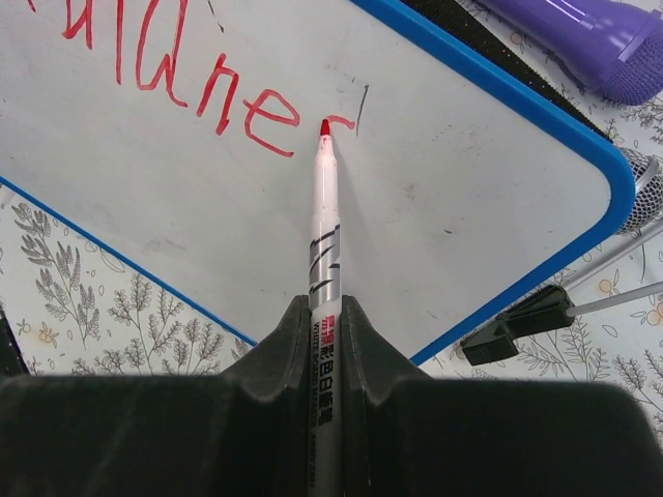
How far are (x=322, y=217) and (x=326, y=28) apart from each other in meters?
0.057

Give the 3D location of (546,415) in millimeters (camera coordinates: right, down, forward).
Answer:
(16, 12, 30)

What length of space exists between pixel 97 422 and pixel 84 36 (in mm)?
180

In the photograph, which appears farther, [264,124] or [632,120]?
[632,120]

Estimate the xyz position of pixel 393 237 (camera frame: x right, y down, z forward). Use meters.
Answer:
(0.024, -0.006, 0.161)

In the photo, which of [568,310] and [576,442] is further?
[568,310]

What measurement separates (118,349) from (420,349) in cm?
20.2

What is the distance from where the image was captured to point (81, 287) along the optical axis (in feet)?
0.903

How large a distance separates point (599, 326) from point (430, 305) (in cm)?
16.0

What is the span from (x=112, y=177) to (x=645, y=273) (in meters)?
0.330

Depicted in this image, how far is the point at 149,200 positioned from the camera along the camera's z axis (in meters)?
0.210

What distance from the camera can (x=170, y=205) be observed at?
0.677 ft

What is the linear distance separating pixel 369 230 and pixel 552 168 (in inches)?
2.72

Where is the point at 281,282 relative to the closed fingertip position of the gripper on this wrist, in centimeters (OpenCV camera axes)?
(-2.5, -0.4, 6.1)

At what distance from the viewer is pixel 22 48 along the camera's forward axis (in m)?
0.175

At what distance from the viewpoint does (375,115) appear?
0.132 metres

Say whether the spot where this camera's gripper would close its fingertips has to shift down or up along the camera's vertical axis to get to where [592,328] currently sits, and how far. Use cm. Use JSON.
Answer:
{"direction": "down", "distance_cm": 3.1}

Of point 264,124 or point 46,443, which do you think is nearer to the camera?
point 46,443

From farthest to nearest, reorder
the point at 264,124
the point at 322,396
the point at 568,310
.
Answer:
the point at 568,310
the point at 264,124
the point at 322,396

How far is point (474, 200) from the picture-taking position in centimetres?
13.7

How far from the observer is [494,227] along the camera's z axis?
0.461 ft

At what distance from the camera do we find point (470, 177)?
13.2cm

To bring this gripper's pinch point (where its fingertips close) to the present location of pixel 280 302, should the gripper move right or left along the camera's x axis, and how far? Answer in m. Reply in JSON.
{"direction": "left", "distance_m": 0.027}

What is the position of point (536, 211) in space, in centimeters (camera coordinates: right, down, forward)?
(6.6, -1.3, 13.1)

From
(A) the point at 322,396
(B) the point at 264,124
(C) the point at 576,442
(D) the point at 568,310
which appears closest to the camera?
(C) the point at 576,442

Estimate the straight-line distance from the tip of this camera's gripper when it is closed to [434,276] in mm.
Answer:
47

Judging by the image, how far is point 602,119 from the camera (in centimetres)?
27.1
